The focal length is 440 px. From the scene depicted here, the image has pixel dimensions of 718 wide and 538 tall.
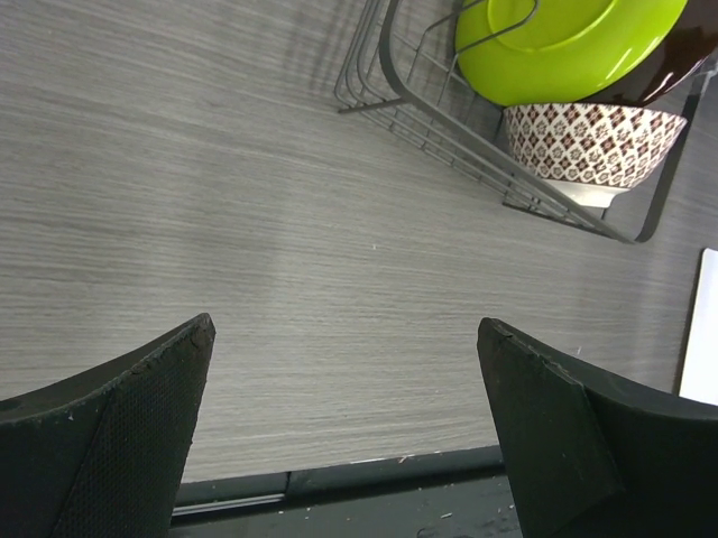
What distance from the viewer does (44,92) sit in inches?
9.08

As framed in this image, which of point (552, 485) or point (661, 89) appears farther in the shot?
point (661, 89)

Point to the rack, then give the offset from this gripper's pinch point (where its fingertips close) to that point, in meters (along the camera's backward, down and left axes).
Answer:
(449,118), offset (-0.066, -0.093, -0.047)

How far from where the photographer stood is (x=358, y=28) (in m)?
0.288

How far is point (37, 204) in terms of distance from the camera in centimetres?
23.5

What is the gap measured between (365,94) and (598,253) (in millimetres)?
315

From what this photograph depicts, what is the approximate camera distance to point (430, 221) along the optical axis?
0.359 meters

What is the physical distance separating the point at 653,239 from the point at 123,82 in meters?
0.557

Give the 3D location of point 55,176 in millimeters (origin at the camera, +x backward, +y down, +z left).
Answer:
(-237, -52, 166)

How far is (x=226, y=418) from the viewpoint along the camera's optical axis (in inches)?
11.75

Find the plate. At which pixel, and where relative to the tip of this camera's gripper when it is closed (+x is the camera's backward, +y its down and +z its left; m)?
[561,46], offset (-0.129, -0.162, -0.132)

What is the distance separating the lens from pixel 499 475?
17.34 inches

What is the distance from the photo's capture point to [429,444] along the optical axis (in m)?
0.389

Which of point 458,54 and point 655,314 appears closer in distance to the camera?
point 458,54

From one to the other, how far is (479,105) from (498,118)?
0.075 feet

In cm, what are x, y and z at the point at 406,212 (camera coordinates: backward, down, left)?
(-34.8, -4.7, -3.7)

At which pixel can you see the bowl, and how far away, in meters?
[589, 147], 0.272 meters

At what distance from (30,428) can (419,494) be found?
1.265 feet

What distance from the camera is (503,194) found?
367 millimetres
